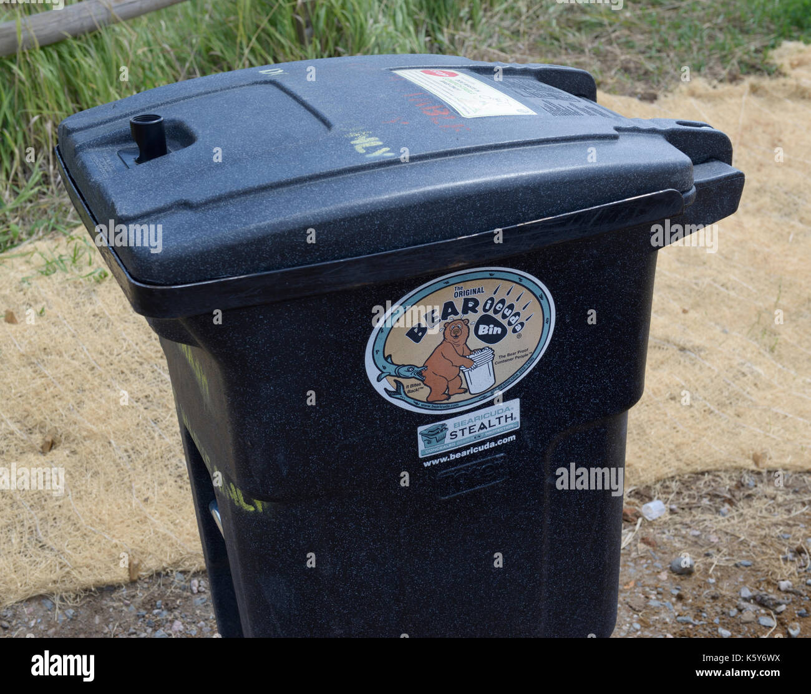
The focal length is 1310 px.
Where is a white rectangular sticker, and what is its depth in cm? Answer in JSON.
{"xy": [466, 92], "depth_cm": 174.0}
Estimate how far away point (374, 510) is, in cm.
169.4
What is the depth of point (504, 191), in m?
1.529
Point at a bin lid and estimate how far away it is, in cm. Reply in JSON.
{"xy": [359, 162], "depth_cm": 152.9}
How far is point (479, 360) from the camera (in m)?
1.635
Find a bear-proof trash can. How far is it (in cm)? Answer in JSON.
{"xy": [397, 327], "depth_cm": 157.5}
